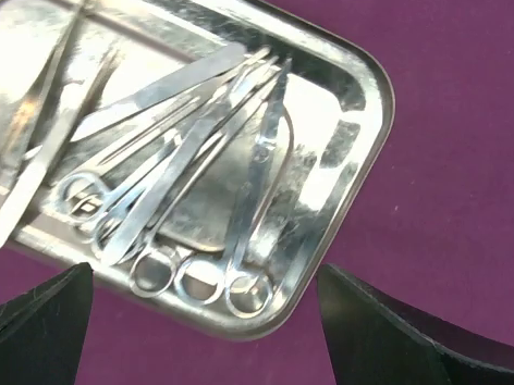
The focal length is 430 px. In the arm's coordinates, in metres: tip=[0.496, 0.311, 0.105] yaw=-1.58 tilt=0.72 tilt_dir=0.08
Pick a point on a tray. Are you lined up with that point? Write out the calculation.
Tray: pixel (364, 74)
Going straight down, the gripper lands at: (216, 232)
Offset right in the image ~ 0.072 m
Offset up in the image ~ 0.081 m
Image right, in the arm's axes = (cos(yaw), sin(yaw)) = (cos(-1.58), sin(-1.58)) = (-0.009, -1.000)
Image up, in the arm's axes = (-sin(yaw), cos(yaw)) = (1.000, -0.009)
Move = offset right * image right + offset up * image up = 0.072 * (-0.009, -1.000) + 0.081 * (1.000, -0.009) = (0.080, -0.073) m
Goal = tip + move = (0.496, 0.311) + (0.080, -0.073) = (0.576, 0.238) m
Distance to move = sqrt(0.080**2 + (-0.073)**2) = 0.108 m
Lined up (within 0.02 m)? 0.108 >= 0.02, so no
